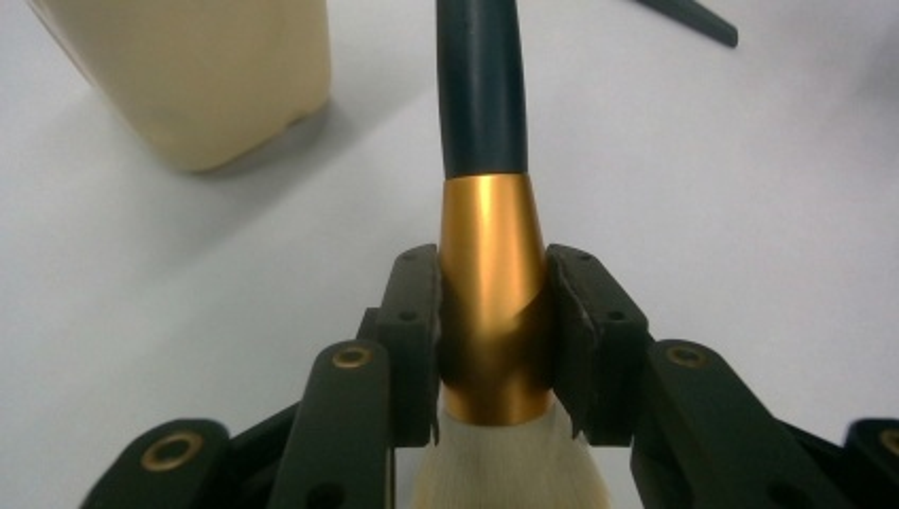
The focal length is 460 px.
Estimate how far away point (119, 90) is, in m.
0.144
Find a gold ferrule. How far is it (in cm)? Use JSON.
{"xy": [495, 350], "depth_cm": 7.5}
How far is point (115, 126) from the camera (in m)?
0.194
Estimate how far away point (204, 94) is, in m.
0.154
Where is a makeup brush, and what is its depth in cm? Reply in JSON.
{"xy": [507, 461], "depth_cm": 7.4}
